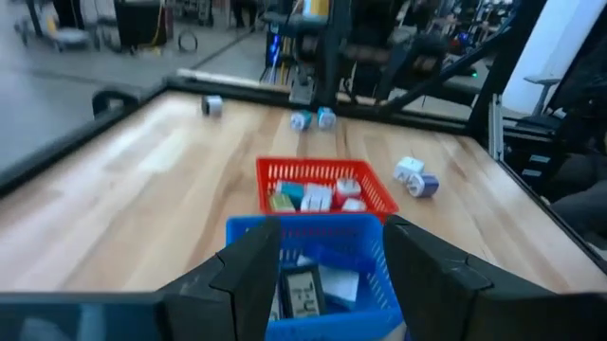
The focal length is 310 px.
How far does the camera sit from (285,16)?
1080mm

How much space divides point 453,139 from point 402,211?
0.365m

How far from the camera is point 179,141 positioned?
521mm

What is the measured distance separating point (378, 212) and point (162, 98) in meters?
0.558

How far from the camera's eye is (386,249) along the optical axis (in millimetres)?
102

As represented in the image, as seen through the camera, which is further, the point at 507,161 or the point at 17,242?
the point at 507,161

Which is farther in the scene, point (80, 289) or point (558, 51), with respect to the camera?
point (558, 51)

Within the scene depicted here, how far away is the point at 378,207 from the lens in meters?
0.373

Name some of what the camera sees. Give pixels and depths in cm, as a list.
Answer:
- small screen (305, 294): 26.8 cm

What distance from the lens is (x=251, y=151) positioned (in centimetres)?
52.5

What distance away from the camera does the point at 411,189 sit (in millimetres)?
479

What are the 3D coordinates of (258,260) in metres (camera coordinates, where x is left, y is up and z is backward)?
(0.011, -0.021, -0.073)

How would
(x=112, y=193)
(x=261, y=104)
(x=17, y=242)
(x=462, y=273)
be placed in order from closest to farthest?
1. (x=462, y=273)
2. (x=17, y=242)
3. (x=112, y=193)
4. (x=261, y=104)

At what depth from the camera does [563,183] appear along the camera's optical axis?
1.048m

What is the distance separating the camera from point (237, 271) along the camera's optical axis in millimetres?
66

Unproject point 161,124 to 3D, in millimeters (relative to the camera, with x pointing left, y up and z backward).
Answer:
(266, 91, -563)

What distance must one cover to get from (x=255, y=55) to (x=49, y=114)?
3077 mm

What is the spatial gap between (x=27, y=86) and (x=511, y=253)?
12.293ft
